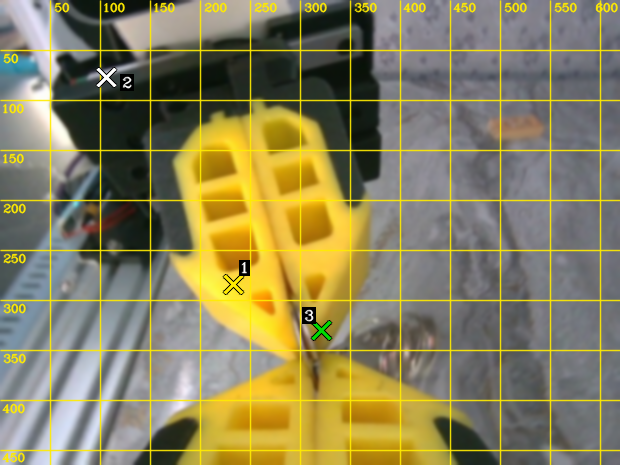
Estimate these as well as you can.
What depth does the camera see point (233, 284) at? 8.7 centimeters
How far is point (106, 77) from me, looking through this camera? 11.1 centimeters
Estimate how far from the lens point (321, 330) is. 8.6 centimeters
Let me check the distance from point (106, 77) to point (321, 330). 9.6 centimeters
